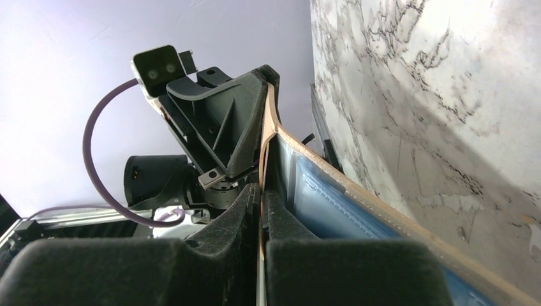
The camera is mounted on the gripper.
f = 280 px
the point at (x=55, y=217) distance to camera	84 centimeters
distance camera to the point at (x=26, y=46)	56 centimeters
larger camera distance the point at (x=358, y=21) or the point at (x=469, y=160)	The point at (x=358, y=21)
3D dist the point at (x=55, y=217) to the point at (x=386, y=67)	102 centimeters
